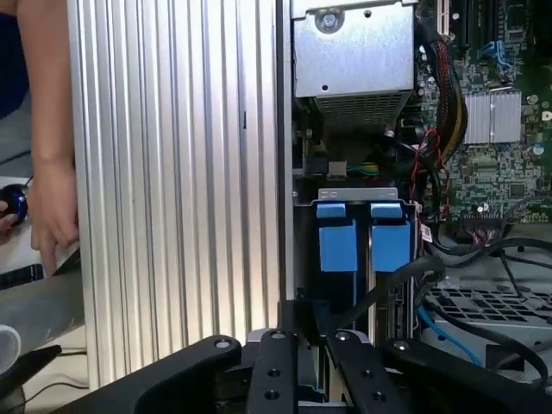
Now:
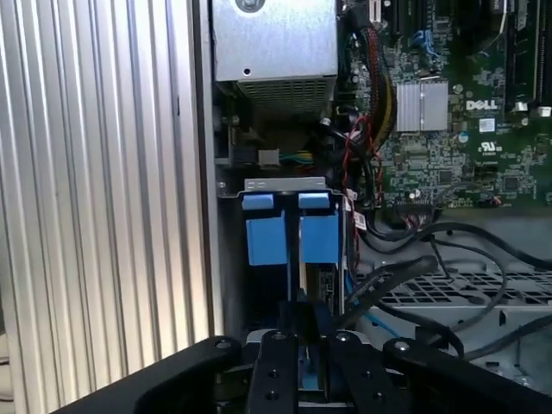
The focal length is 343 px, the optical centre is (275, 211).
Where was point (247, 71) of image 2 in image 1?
[325, 87]
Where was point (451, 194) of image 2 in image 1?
[523, 208]
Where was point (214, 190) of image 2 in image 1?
[291, 198]
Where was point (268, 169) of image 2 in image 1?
[334, 180]
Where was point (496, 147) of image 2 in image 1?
out of view
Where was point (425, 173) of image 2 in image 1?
[495, 186]
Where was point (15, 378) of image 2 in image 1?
[90, 366]
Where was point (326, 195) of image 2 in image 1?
[398, 205]
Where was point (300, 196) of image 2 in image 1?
[372, 205]
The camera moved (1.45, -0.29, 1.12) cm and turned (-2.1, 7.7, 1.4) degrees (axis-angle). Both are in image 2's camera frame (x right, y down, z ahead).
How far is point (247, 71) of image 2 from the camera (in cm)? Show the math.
In image 1: (325, 87)
Lens distortion: small
Corrected for the turn = (325, 87) rotated by (2.1, -7.7, -1.4) degrees = (276, 73)
Shift in x = 276 - 247 = 29 px
Pixels from centre = 276 - 275 = 1 px
Depth = (focal length * move right - pixels from centre * move ahead) / shift = (343 * 1.45 - 1 * 1.12) / 29 = (497.35 - 1.12) / 29 = 496.23 / 29 = 17.1 cm
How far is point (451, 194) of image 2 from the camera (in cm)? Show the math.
In image 1: (523, 208)
Lens distortion: small
Corrected for the turn = (523, 208) rotated by (2.1, -7.7, -1.4) degrees = (459, 191)
Shift in x = 459 - 451 = 8 px, too small to triangulate
Estimated depth ~ 31.2 cm
